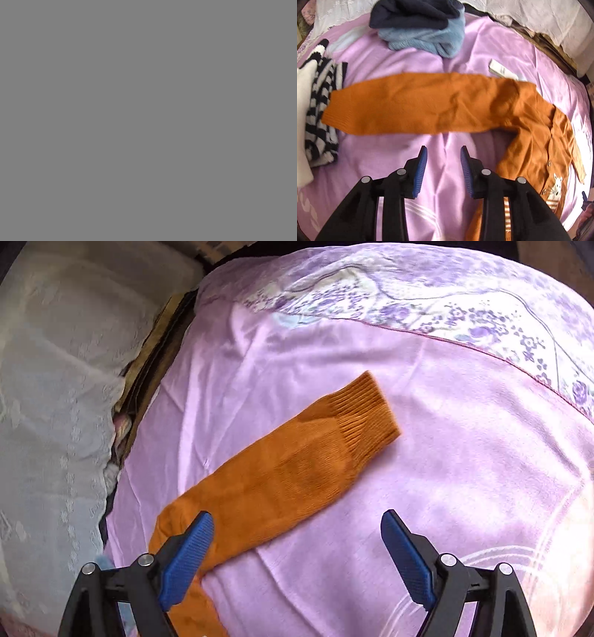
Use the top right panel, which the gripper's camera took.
Q: What distance is the pink bedspread at (386,159) from the camera at? Use m.
A: Around 0.124 m
Q: What distance is point (433,168) from the camera at? Use m.
A: Around 0.139 m
Q: What distance is point (389,121) from the camera at? Use m.
A: Around 0.140 m
Q: What distance is point (413,137) from the camera at? Use m.
A: Around 0.144 m
Q: What distance is point (362,37) from the camera at? Use m.
A: Around 0.199 m
Q: What distance is point (409,173) from the camera at? Use m.
A: Around 0.078 m
Q: What's the camera's distance to point (479,134)? Use m.
A: Around 0.178 m
